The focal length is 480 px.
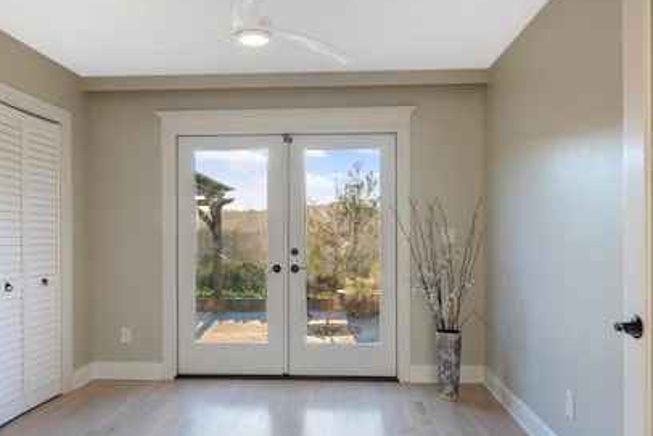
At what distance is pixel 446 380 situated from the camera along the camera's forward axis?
3.51m

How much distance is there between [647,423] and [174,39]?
313 centimetres

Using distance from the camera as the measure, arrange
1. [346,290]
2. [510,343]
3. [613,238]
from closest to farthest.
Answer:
1. [613,238]
2. [510,343]
3. [346,290]

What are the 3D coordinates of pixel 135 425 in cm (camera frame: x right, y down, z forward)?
(-121, 131, 301)

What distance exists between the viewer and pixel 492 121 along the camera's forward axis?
372cm

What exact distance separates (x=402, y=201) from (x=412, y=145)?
1.52ft

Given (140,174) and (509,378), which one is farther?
(140,174)

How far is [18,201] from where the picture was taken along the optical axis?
3.20 meters

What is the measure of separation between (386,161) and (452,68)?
87 cm

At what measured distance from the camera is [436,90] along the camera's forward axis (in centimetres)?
394

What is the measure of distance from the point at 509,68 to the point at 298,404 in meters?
2.74

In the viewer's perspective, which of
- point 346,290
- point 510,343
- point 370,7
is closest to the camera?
point 370,7

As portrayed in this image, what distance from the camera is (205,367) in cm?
398

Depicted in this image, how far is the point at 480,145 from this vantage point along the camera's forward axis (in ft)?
12.9

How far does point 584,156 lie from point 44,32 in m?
3.20

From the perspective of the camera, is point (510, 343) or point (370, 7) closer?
point (370, 7)

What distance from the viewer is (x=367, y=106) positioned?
3.94 m

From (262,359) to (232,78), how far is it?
2.29 meters

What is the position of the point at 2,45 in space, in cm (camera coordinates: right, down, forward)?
(-203, -107, 303)

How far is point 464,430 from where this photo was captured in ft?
9.62

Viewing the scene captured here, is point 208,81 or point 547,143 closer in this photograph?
point 547,143

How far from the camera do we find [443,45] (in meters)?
3.30

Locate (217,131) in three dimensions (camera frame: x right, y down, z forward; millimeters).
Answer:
(-894, -710, 3983)
